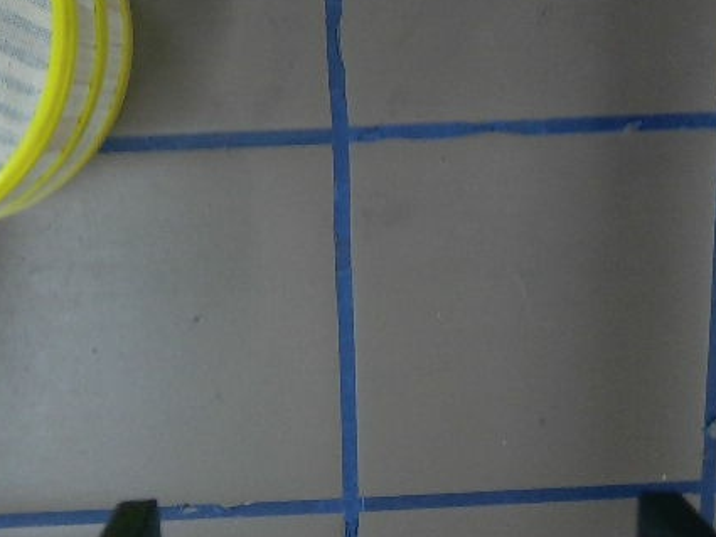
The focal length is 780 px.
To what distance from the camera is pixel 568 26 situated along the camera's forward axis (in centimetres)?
46.1

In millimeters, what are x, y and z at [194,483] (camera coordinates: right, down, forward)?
(-106, 139, 512)

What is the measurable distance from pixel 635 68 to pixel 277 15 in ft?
0.708

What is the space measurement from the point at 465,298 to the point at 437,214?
0.186 ft

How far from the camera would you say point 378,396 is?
0.505 m

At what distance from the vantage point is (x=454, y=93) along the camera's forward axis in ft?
1.529

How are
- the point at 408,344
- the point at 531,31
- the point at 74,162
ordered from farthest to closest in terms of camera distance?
the point at 408,344, the point at 531,31, the point at 74,162

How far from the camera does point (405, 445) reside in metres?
0.514

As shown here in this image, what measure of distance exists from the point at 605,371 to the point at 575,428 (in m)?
0.042

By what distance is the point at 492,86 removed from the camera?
0.466 metres

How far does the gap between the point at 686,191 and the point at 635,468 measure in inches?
7.26

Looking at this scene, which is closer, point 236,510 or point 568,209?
point 568,209

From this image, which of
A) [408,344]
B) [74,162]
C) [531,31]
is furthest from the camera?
[408,344]

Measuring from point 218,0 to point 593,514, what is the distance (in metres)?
0.406

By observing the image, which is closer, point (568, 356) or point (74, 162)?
point (74, 162)

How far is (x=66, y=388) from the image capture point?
0.493 metres

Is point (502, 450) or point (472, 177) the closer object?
point (472, 177)

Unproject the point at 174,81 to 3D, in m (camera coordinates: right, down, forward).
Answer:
(-0.108, -0.110, 0.455)

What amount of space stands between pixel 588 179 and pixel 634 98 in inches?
2.16

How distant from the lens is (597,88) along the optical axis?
47.0 centimetres

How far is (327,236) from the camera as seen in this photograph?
481 mm

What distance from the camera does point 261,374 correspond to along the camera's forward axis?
0.498 meters

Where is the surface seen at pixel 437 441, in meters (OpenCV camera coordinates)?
(0.051, 0.112, 0.514)
